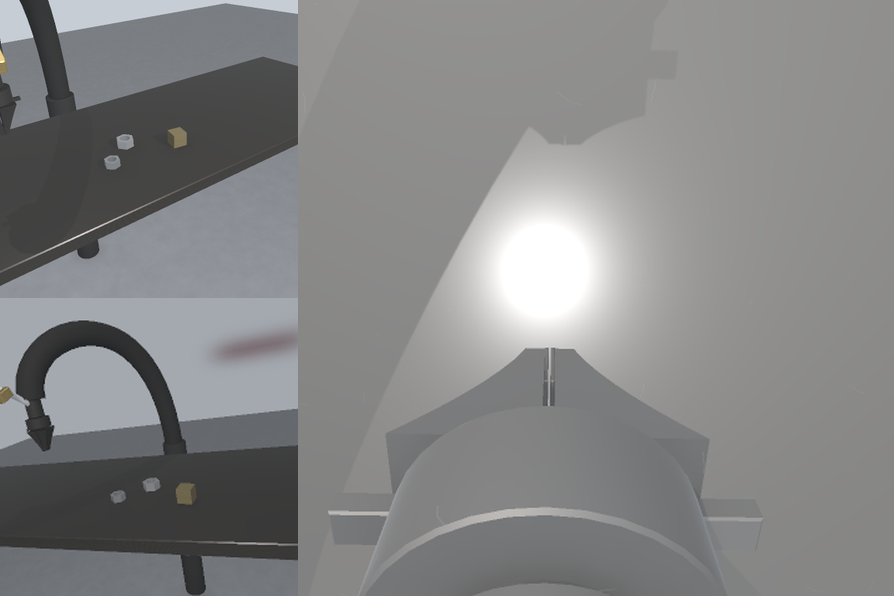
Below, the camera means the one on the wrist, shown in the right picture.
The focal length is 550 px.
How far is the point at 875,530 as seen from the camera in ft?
1.28

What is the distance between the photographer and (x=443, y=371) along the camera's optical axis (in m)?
0.32

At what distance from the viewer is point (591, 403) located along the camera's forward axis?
0.13 m

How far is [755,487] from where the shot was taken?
36.9cm

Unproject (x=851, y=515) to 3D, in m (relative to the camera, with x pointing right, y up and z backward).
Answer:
(0.171, -0.147, -0.383)

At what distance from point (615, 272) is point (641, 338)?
0.04m

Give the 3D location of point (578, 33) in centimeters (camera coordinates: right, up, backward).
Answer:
(-0.9, 12.3, -25.5)

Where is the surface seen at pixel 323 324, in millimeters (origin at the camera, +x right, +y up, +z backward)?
(-157, -15, -305)

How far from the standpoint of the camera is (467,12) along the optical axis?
0.25 m

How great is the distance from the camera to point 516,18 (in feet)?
0.82

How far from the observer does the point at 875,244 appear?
0.31m

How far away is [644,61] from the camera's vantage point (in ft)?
0.86

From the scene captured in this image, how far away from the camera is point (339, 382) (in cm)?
32.1

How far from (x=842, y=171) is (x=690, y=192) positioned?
0.08 meters
